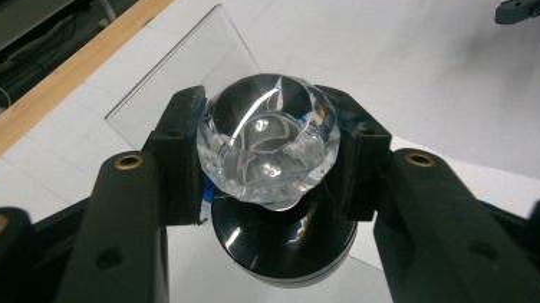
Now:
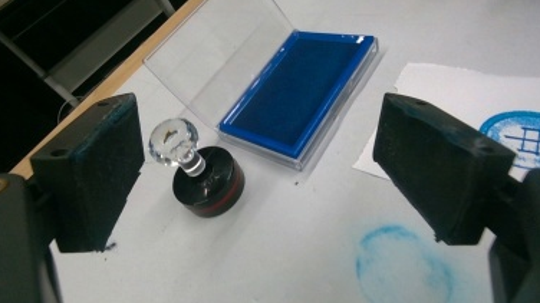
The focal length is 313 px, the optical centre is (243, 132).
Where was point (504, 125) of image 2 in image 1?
hidden
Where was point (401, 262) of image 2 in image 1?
out of view
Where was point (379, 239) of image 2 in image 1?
out of view
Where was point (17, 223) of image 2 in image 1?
on the gripper
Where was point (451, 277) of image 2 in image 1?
out of view
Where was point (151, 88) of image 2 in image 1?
[94, 117]
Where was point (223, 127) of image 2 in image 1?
hidden
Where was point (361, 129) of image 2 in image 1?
hidden
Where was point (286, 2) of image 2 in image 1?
[249, 36]
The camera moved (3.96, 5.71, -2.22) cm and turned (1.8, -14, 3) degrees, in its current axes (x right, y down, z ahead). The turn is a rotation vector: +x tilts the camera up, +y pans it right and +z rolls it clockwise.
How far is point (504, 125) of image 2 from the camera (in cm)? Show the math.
Match in image 1: hidden, so can't triangulate
Estimated depth ≈ 19.2 cm
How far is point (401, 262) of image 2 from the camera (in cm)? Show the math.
Match in image 1: out of view, so can't triangulate
Estimated depth ≈ 16.9 cm
